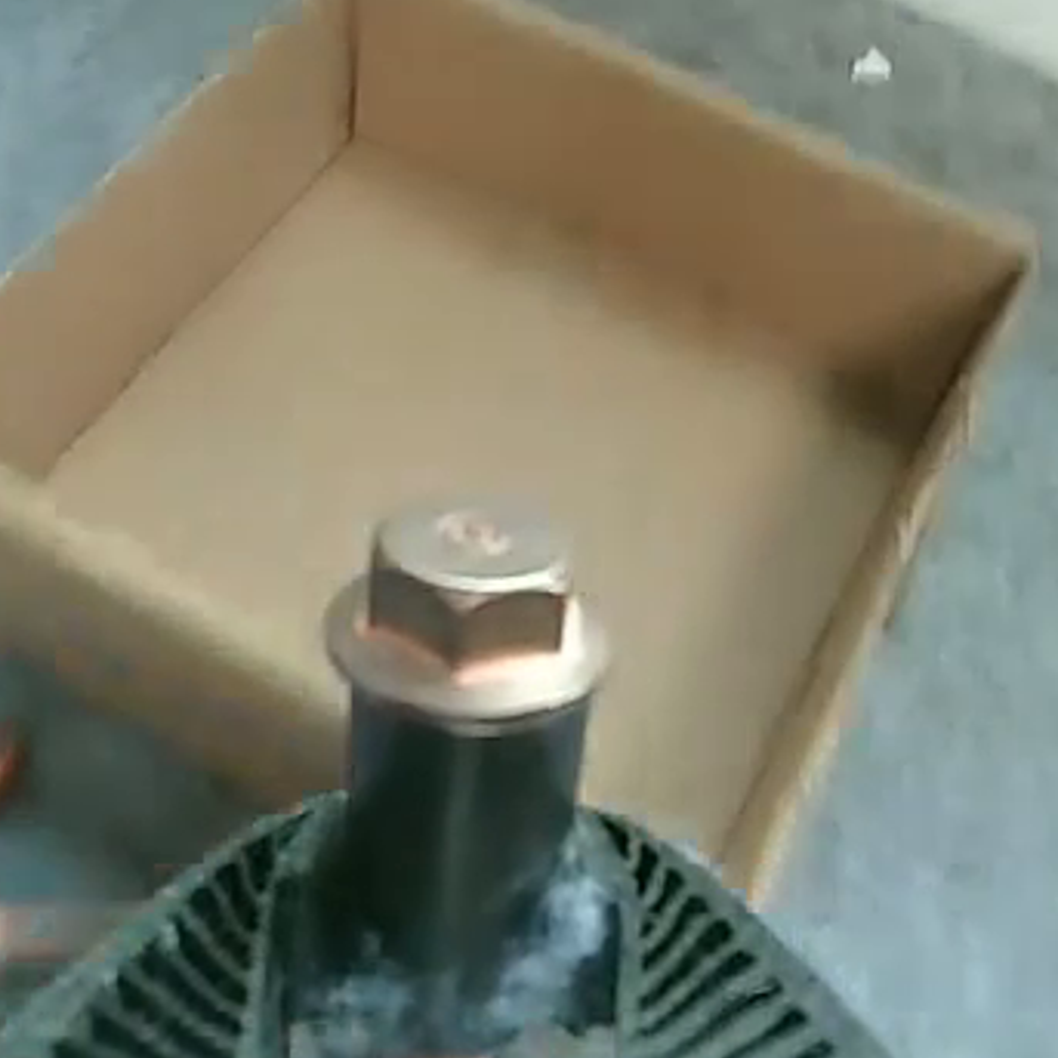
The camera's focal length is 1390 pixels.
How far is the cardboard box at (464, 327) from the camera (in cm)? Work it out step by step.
True size ≈ 15.8 cm
Opposite edges: (253, 792), (597, 36)
Size in pixels = √((597 − 253)² + (792 − 36)²) = 831 px
Depth = focal length × true size / size in pixels = 1390 × 15.8 / 831 = 26.4 cm
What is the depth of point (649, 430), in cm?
29.0
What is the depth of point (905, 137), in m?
0.351
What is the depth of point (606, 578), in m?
0.270
